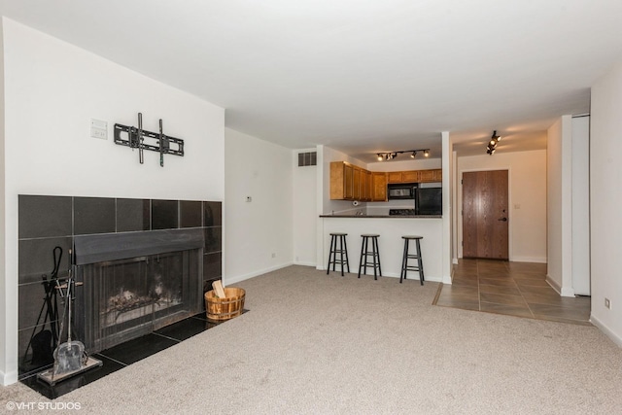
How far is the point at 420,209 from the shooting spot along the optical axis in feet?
18.7

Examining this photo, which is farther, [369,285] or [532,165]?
[532,165]

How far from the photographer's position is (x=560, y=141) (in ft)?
14.6

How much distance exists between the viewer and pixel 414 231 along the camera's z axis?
5.49m

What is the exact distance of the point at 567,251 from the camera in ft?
14.3

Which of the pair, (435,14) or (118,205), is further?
(118,205)

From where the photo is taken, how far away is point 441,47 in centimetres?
248

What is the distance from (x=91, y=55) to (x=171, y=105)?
798 mm

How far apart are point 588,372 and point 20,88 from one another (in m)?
4.50

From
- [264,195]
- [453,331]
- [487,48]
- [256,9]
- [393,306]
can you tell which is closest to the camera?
[256,9]

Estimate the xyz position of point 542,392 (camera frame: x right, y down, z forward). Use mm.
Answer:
(1497, 1193, 2061)

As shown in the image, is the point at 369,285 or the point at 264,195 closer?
the point at 369,285

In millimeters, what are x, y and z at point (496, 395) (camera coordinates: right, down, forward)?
(1179, 1195, 2031)

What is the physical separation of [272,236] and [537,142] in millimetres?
5363

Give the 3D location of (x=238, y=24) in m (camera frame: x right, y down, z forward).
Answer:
(-0.50, -1.26, 2.19)

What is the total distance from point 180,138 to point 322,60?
1716 millimetres

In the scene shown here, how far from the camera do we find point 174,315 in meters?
3.32

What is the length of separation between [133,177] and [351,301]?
2853mm

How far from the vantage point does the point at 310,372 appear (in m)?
2.31

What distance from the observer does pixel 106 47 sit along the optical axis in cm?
252

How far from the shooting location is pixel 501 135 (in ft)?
18.0

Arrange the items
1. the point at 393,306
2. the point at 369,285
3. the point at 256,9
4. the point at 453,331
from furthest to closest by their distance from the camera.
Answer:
the point at 369,285
the point at 393,306
the point at 453,331
the point at 256,9

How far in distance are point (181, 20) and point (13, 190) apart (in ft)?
5.36
